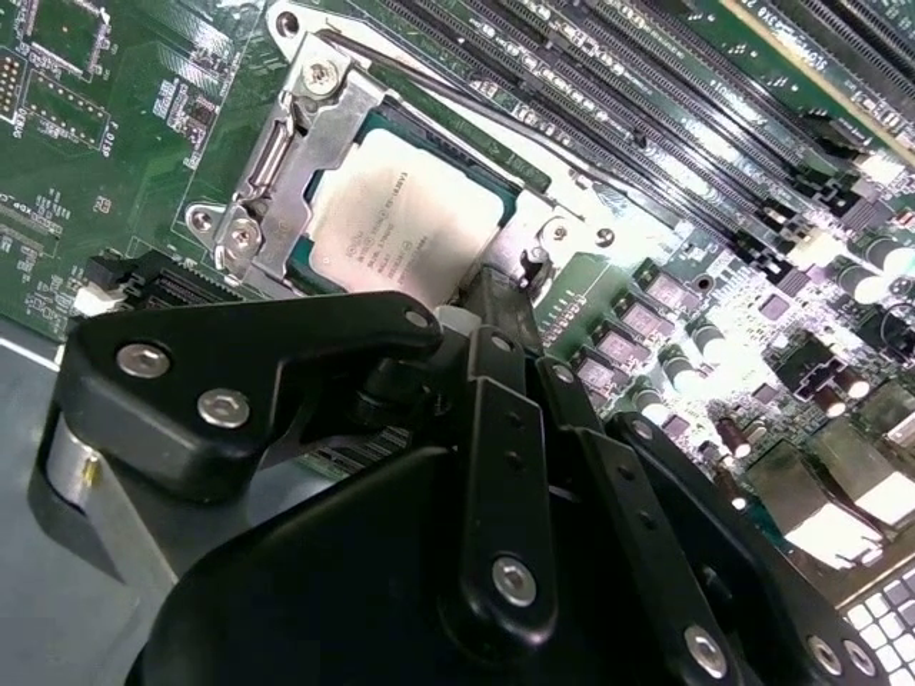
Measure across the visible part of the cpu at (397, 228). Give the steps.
True span ≈ 4.2 cm
Edges: (323, 183), (466, 269)
Span in pixels = √((466 − 323)² + (269 − 183)²) = 167 px
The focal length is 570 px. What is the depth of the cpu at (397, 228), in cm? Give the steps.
Depth = focal length × true span / span in pixels = 570 × 4.2 / 167 = 14.3 cm
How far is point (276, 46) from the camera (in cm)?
13.4
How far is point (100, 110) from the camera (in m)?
0.143
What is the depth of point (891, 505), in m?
0.155
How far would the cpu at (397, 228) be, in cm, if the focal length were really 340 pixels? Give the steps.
Depth = focal length × true span / span in pixels = 340 × 4.2 / 167 = 8.6 cm
